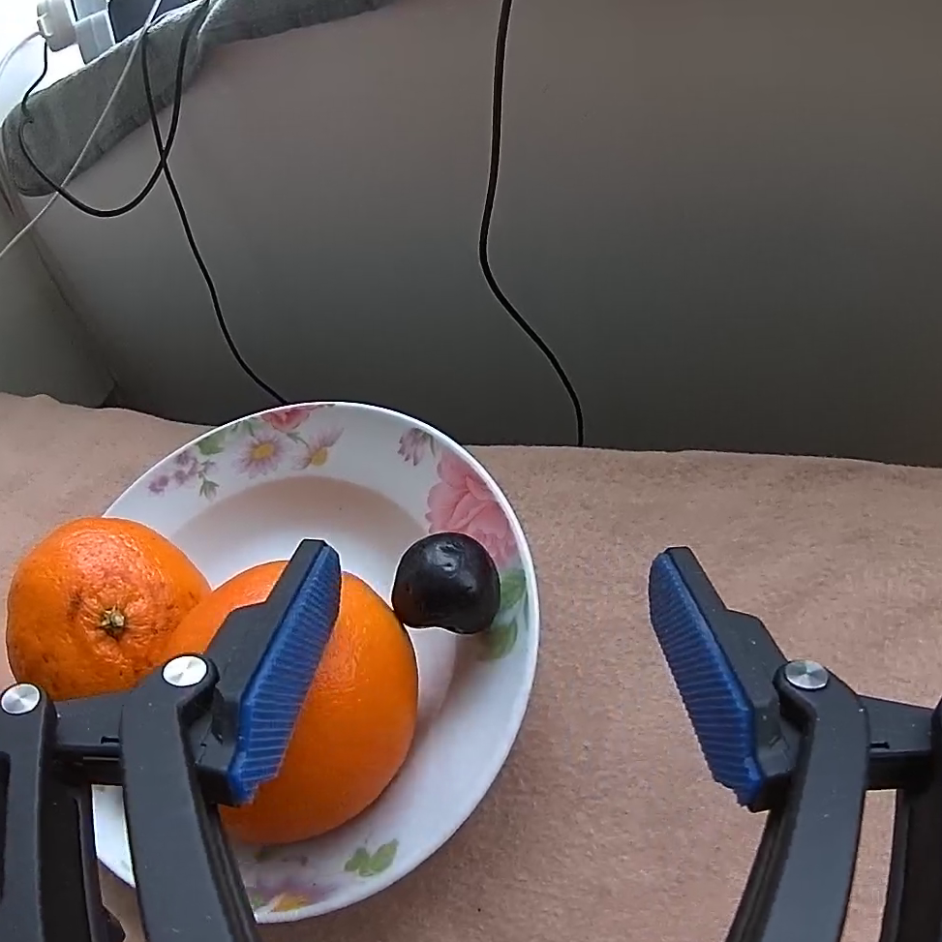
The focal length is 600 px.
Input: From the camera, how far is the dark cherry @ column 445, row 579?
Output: Roughly 14.2 cm from the viewpoint.
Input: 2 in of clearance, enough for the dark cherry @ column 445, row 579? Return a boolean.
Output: true
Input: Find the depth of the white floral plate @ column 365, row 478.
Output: 20.3 cm or so.
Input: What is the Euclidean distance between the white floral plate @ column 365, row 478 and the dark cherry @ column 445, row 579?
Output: My estimate is 7.2 cm.
